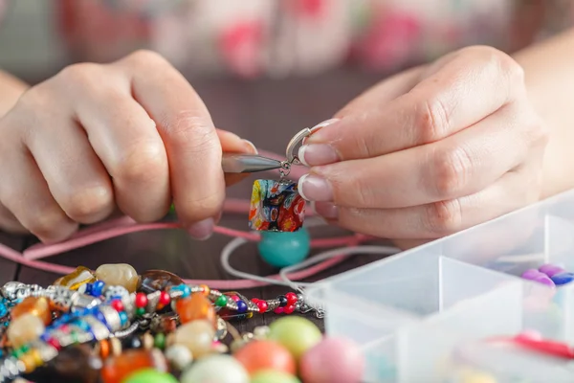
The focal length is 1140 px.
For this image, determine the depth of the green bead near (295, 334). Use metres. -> 0.283
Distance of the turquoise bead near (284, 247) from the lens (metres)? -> 0.359
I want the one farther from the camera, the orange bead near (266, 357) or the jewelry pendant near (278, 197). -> jewelry pendant
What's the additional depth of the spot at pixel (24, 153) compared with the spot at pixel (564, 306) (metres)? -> 0.079
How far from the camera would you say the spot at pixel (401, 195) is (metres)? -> 0.345
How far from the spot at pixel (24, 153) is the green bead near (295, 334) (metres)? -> 0.133
